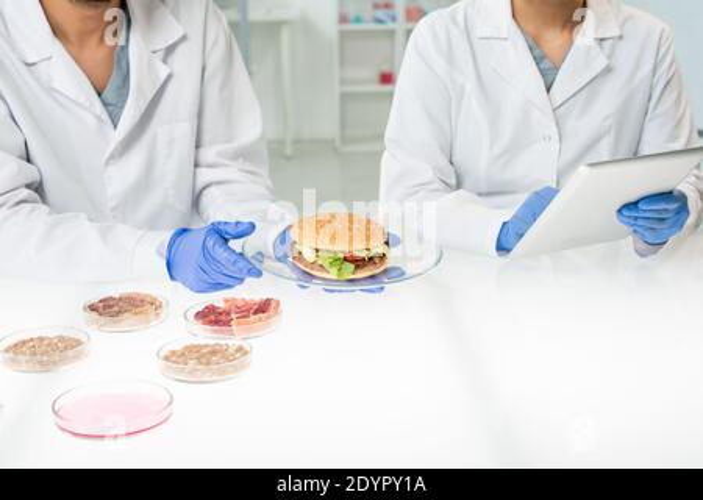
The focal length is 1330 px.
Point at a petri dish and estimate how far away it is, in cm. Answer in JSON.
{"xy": [392, 275], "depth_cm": 138.3}
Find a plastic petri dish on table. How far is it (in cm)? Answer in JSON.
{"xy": [113, 410], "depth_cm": 113.3}
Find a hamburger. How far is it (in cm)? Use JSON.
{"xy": [339, 247], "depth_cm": 140.2}
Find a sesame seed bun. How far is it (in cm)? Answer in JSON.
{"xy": [338, 233], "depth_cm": 142.6}
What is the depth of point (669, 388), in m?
1.19
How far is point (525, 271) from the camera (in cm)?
146.2
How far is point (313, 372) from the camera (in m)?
1.21
